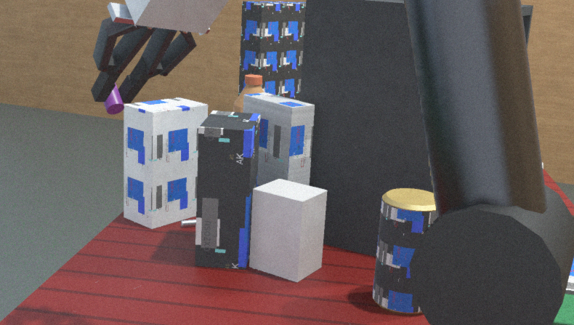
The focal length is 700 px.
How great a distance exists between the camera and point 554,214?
49.6 cm

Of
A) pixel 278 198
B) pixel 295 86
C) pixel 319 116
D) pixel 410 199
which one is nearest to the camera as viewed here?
pixel 410 199

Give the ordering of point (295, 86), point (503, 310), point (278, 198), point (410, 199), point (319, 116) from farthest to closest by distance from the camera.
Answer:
point (295, 86) > point (319, 116) > point (278, 198) > point (410, 199) > point (503, 310)

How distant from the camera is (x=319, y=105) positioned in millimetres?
884

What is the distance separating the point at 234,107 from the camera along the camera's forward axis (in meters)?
1.212

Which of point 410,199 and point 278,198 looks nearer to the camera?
point 410,199

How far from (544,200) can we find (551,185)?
82.6cm

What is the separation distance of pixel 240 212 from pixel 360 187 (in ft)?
0.541

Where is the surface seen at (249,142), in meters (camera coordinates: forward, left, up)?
(0.788, 0.042, 0.022)

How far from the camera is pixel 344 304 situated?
75.9 centimetres

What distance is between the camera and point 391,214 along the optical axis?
72.2cm

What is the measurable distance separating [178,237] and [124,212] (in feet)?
0.338

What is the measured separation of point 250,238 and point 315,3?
29.9 centimetres

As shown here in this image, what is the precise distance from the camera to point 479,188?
1.546 ft

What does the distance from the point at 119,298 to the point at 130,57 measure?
0.280 meters

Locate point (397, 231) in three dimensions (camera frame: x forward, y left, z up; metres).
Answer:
(0.720, -0.113, -0.071)

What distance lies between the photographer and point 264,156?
0.901m

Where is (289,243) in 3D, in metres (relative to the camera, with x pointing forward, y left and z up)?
(0.799, -0.003, -0.092)

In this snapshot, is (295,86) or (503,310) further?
(295,86)

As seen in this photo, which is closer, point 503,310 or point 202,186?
point 503,310

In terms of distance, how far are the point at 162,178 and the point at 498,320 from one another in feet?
1.847

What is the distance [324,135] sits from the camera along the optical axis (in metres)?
0.890

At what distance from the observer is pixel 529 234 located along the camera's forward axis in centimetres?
44.6
